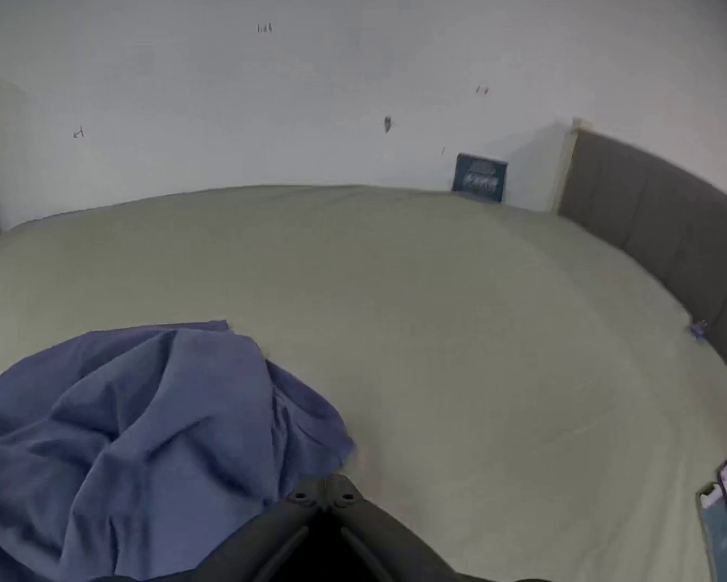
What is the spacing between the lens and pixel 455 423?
220mm

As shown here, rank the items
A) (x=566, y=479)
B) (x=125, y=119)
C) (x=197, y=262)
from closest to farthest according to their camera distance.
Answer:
(x=566, y=479) < (x=197, y=262) < (x=125, y=119)

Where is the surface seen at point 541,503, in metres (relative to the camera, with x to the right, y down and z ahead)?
(0.135, 0.145, 0.164)

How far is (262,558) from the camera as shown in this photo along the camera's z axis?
5.0 centimetres

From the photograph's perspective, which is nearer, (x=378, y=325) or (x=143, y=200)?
(x=378, y=325)

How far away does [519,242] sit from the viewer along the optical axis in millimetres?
575

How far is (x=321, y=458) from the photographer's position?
0.172 m

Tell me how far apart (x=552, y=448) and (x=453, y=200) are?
69.7cm

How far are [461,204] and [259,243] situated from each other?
0.543 m

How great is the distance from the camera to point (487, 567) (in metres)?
0.129

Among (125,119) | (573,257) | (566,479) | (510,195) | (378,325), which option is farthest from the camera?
(510,195)

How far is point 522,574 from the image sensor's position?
0.122 m

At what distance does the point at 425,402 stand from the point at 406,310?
4.89 inches

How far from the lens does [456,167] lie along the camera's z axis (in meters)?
0.877

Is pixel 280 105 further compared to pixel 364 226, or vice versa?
pixel 280 105

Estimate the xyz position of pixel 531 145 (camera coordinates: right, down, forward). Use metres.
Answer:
(0.539, -0.477, 0.845)

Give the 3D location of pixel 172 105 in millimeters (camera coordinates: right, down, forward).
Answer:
(-510, -552, 669)

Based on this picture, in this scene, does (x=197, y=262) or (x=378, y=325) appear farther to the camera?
(x=197, y=262)

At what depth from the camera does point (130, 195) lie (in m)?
0.777

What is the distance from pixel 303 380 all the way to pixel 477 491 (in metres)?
0.161

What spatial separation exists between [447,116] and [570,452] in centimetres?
87.1

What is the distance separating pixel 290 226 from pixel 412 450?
438 mm

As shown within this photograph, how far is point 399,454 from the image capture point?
195 millimetres
